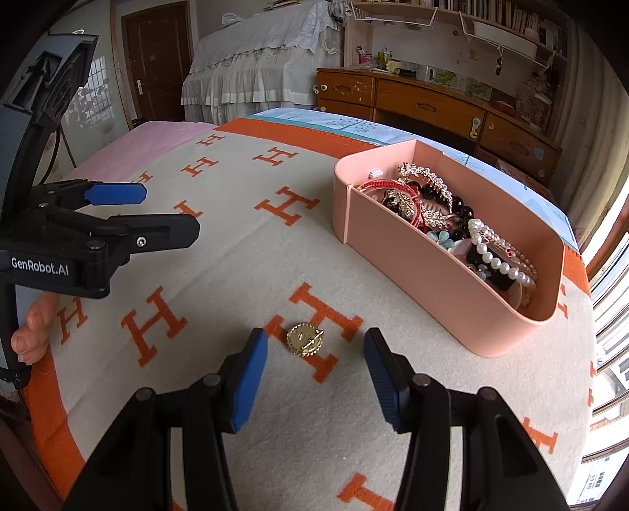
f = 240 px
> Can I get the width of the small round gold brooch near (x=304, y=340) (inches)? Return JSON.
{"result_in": 0.8}
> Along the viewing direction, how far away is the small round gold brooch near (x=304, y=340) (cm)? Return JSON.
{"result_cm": 12.4}
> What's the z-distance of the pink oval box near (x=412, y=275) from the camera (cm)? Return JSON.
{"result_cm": 13.3}
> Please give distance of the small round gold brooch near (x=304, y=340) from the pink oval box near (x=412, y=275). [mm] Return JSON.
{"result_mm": 72}
